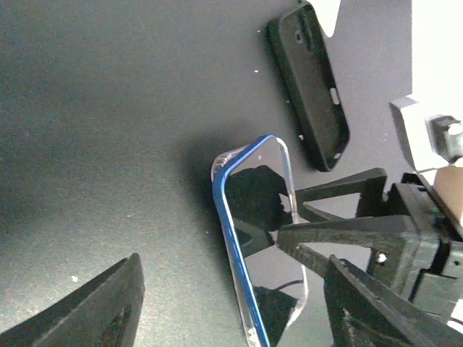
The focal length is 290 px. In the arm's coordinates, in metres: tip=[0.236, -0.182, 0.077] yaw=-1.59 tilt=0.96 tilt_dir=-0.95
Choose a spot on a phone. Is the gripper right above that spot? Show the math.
Phone: at (253, 186)
Where the gripper would land: (132, 247)
Error right in the picture ≈ 0.075 m
Error up in the picture ≈ 0.032 m
Picture right, in the arm's axes = (cos(yaw), sin(yaw)) = (cos(-1.59), sin(-1.59)) = (-0.019, -1.000)
Picture up, in the arm's axes = (-sin(yaw), cos(yaw)) = (1.000, -0.019)
Move = error right × picture right + error up × picture up = 0.075 × (-0.019, -1.000) + 0.032 × (1.000, -0.019) = (0.031, -0.076) m
Goal = tip + move = (0.236, -0.182) + (0.031, -0.076) = (0.267, -0.258) m
Distance to move = √(0.031² + (-0.076)²) = 0.082 m
Lined up (within 0.02 m)? 0.082 ≥ 0.02, so no
